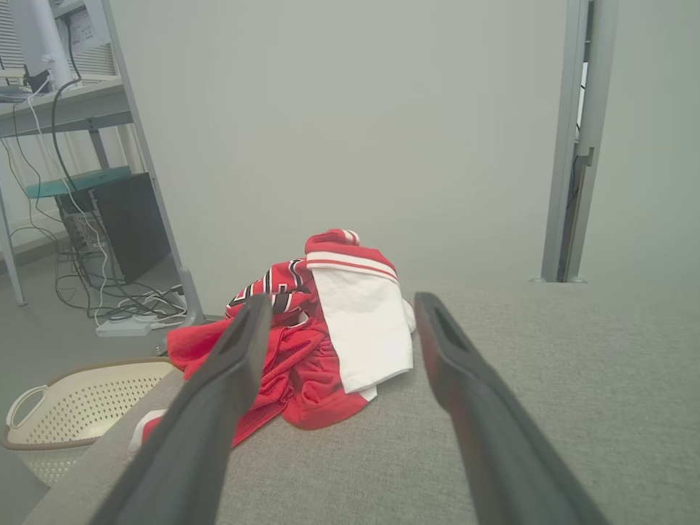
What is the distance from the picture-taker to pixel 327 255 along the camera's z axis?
32.6cm

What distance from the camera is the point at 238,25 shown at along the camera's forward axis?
0.759 metres

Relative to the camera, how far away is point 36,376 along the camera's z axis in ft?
3.671

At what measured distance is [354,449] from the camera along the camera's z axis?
0.812 ft

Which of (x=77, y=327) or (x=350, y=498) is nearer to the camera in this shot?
(x=350, y=498)

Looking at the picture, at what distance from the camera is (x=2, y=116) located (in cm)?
112.8

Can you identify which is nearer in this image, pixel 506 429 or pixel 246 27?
pixel 506 429

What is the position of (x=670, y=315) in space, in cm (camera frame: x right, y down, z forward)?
(32.7, 5.4, 35.2)

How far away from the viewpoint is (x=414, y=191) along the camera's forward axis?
2.545 ft

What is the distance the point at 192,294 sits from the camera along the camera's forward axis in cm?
112.1

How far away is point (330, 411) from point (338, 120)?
650 millimetres

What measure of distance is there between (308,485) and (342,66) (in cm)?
73.5

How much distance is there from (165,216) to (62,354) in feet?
2.375

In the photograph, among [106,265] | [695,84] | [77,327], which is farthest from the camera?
[106,265]

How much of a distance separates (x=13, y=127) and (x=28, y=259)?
1.554 metres

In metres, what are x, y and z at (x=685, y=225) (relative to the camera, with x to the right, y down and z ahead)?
(0.619, -0.069, 0.641)

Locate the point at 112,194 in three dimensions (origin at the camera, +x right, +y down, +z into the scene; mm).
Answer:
(-1077, -310, 1610)

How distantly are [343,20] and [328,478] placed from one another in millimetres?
765

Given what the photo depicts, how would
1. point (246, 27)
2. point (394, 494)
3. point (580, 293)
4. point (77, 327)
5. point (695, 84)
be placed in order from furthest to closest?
point (77, 327) → point (246, 27) → point (695, 84) → point (580, 293) → point (394, 494)

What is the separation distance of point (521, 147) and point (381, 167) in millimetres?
275

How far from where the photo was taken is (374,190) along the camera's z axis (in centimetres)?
80.5

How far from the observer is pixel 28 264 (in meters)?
2.313

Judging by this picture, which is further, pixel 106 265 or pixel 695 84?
pixel 106 265
